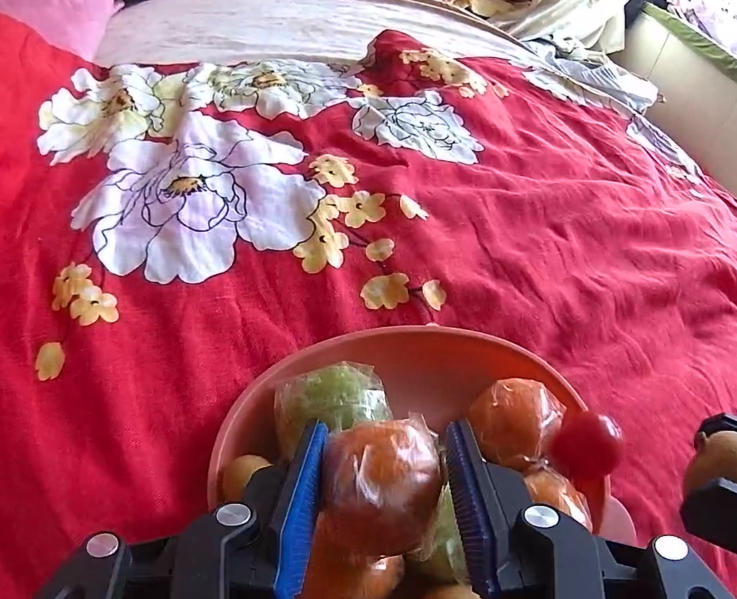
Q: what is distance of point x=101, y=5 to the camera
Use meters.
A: 0.459 meters
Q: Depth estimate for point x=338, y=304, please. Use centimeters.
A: 20.2 centimeters
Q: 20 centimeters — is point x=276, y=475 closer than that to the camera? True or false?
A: true
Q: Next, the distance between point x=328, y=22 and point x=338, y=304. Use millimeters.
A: 583 millimeters
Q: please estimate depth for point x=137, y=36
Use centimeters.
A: 48.1 centimeters
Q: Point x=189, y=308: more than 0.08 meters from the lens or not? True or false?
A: true
